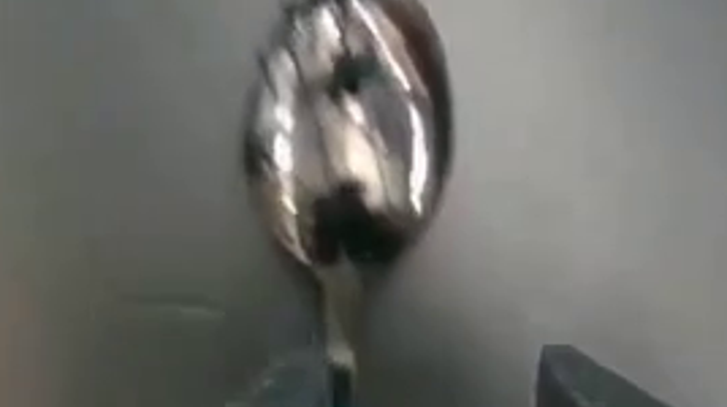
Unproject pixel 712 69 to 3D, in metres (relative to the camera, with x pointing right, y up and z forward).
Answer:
(0.059, 0.023, 0.150)

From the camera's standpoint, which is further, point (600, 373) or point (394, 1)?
point (394, 1)

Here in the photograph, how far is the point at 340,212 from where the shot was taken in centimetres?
14.2

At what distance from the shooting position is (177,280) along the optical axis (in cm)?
14.5

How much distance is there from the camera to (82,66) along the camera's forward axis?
5.83 inches

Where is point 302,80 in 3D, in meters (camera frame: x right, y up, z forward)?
(-0.010, 0.020, 0.144)

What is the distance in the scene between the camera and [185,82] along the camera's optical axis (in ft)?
0.486

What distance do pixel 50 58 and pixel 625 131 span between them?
97 mm

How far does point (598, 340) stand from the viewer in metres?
0.146

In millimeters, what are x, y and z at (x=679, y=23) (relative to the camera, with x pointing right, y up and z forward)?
(53, 30, 151)

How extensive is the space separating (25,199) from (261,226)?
4.0cm

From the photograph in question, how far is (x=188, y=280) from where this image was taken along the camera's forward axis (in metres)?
0.145

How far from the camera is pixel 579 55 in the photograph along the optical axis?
0.150m

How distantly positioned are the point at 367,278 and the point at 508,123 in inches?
1.38

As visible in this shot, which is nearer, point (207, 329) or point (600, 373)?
point (600, 373)

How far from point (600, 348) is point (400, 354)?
3.3 centimetres

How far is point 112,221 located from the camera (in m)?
0.146

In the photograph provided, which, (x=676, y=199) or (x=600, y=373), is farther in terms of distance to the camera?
(x=676, y=199)

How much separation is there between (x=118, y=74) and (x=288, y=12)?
0.031 metres

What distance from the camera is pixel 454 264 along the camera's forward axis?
14.6cm
